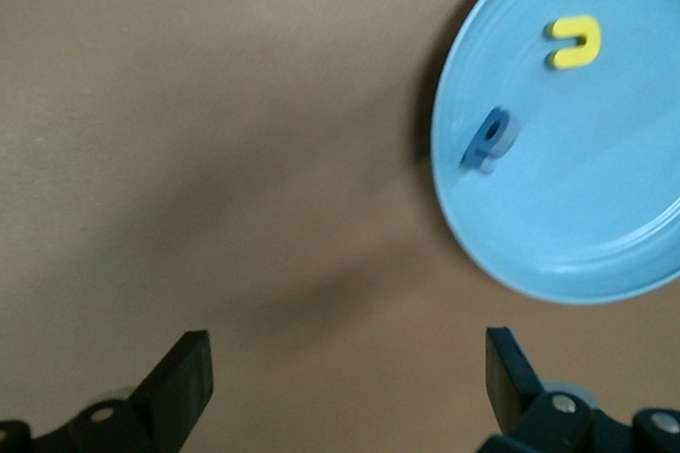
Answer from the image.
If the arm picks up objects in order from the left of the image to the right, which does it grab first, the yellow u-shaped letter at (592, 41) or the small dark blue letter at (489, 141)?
the small dark blue letter
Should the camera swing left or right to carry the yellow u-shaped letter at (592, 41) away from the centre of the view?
left
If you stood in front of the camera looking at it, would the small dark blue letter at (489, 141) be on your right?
no
